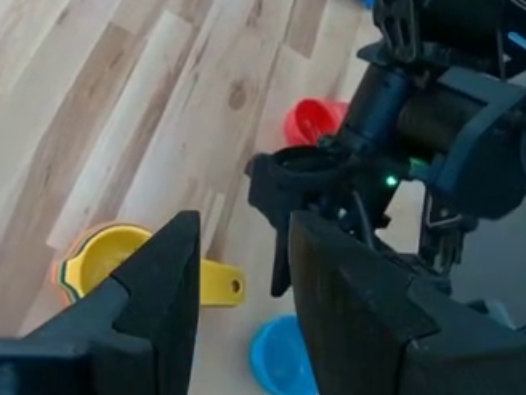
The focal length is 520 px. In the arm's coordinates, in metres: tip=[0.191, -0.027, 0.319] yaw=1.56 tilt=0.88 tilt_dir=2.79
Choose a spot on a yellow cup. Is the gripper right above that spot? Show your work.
Yellow cup: pixel (106, 244)
Where the gripper would land: (52, 356)
Error right in the image ~ 0.023 m
Error up in the image ~ 0.073 m
Image right, in the arm's axes = (cos(yaw), sin(yaw)) = (cos(1.56), sin(1.56)) = (0.011, 1.000)
Image up, in the arm's axes = (-sin(yaw), cos(yaw)) = (-1.000, 0.011)
Move = error right * image right + error up * image up = 0.023 * (0.011, 1.000) + 0.073 * (-1.000, 0.011) = (-0.073, 0.024) m
Goal = tip + move = (0.191, -0.027) + (-0.073, 0.024) = (0.118, -0.003) m
Length of the move = sqrt((-0.073)**2 + 0.024**2) = 0.077 m
Lined up (within 0.02 m)? 0.077 >= 0.02, so no
